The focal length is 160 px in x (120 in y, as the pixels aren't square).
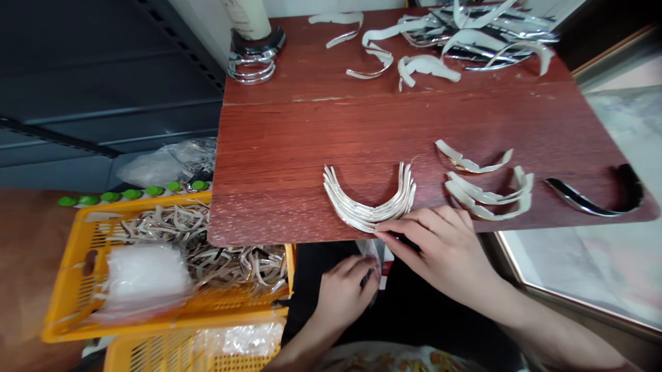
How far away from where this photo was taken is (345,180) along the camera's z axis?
0.227 m

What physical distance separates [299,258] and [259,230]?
0.236 meters

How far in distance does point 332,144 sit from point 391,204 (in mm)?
142

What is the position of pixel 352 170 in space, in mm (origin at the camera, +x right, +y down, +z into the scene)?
(29, -30, 230)

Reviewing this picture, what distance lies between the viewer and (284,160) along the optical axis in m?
0.238

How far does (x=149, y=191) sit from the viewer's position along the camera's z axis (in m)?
0.545

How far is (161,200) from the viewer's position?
22.04 inches

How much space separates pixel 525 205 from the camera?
0.650 feet

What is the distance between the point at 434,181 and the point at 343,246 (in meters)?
0.262

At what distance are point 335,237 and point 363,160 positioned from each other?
0.145 metres

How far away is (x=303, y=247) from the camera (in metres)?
0.382

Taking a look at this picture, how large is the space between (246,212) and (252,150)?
121 mm

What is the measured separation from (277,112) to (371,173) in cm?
19.9

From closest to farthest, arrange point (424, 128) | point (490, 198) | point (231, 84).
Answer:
point (490, 198) < point (424, 128) < point (231, 84)

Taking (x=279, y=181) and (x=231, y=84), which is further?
(x=231, y=84)

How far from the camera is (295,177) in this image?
22.9 cm

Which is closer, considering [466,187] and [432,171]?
[466,187]

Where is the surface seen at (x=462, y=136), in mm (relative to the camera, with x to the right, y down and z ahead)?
(191, -99, 240)

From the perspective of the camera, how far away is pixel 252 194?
0.727 feet

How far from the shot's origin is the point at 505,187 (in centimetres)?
22.5

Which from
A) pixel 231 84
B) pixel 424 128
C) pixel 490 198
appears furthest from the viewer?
pixel 231 84

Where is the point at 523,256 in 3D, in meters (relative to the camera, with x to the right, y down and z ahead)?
(0.791, 0.388, 0.675)

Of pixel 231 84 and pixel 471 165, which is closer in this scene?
pixel 471 165
